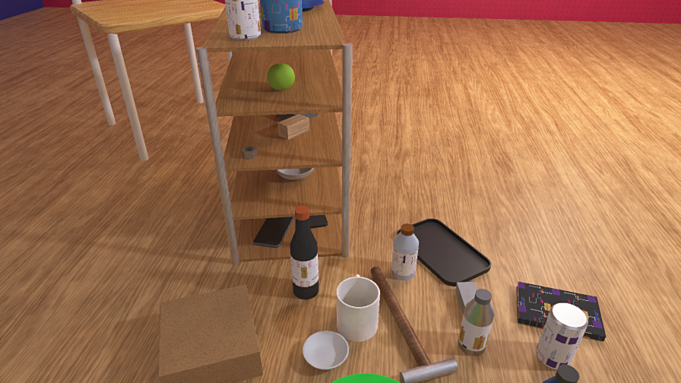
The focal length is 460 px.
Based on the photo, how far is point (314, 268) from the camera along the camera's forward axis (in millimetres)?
1011

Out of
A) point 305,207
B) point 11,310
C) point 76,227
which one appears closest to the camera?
point 305,207

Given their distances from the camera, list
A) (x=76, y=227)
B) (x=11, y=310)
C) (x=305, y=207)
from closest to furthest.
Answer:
(x=305, y=207) → (x=11, y=310) → (x=76, y=227)

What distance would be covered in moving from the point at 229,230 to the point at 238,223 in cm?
20.4

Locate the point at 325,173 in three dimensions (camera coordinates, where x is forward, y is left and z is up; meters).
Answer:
(1.252, 0.041, 0.049)

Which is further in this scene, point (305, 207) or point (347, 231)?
point (347, 231)

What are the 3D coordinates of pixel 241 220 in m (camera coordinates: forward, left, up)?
(1.290, 0.280, -0.083)

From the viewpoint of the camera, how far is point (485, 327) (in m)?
0.876

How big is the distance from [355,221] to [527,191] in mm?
567

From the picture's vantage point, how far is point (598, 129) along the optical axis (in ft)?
5.991

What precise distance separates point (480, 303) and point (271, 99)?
603 millimetres

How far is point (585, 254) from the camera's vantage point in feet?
3.880

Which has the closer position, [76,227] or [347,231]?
[347,231]

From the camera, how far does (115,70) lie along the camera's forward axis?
243.7 cm

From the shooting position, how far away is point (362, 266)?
114.4 cm

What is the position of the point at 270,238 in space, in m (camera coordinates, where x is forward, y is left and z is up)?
(1.211, 0.186, -0.124)

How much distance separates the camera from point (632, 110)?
1.991m

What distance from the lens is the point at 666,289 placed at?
1.078 metres

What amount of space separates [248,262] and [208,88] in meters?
0.460

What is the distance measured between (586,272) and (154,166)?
134.7cm

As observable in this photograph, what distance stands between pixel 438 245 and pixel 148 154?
3.523 ft

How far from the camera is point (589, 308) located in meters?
1.008
